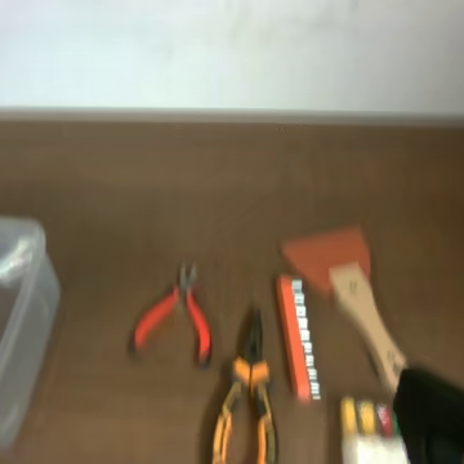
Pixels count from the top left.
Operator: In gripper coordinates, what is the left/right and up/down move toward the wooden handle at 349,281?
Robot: right 16.3cm, down 15.5cm
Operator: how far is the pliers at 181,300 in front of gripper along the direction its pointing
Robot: 29.7cm
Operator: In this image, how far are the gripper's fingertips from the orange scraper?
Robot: 39.8cm
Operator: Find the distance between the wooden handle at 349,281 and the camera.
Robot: 43.0cm
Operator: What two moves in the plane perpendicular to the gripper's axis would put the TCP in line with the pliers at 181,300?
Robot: left 1.1cm, down 17.8cm
